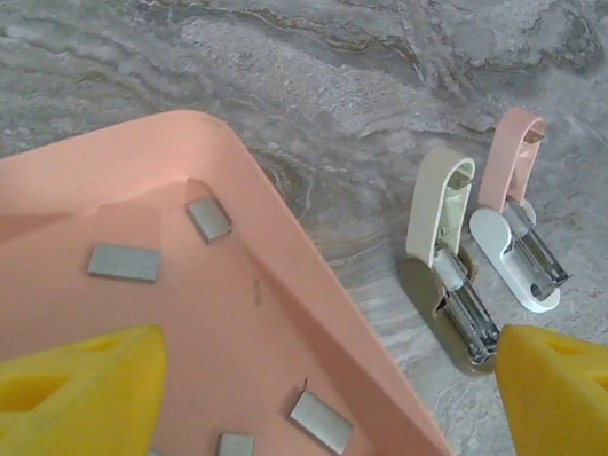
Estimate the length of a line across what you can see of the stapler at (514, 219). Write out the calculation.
Physical size ≈ 10.3 cm
Edge pixels: (499, 124), (528, 308)
Size in pixels = √((528 - 499)² + (308 - 124)²) = 186 px
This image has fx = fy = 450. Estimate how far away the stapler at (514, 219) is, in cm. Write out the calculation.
Distance = focal length · physical size / size in pixels = 450 · 10.3 / 186 = 24.9 cm
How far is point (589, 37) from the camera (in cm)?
44.4
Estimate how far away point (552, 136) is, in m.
0.338
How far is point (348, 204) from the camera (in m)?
0.245
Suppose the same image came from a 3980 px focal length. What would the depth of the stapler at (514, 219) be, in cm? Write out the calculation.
Distance = focal length · physical size / size in pixels = 3980 · 10.3 / 186 = 220.4 cm
